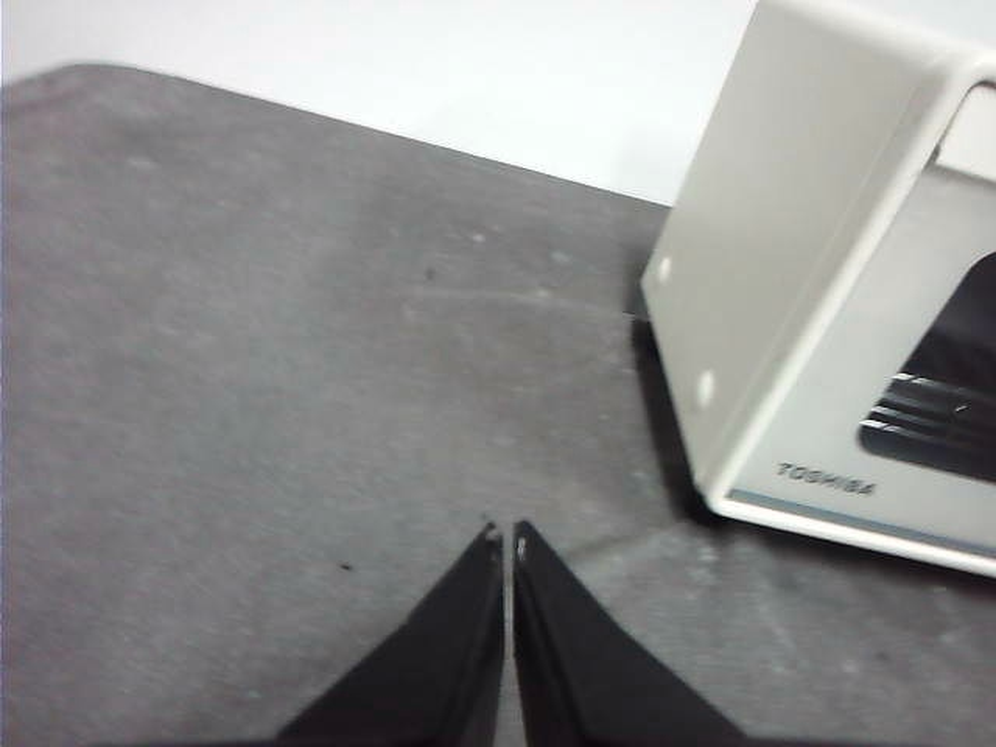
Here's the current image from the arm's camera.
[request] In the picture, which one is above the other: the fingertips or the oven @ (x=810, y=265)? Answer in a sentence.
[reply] In the picture, the oven @ (x=810, y=265) is above the fingertips.
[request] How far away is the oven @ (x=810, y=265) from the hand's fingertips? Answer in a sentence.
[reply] The separation between the fingertips and the oven @ (x=810, y=265) measures 6.8 in.
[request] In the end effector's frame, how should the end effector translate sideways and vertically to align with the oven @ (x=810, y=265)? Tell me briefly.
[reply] You'd move 4.1 in right and 0.8 in up.
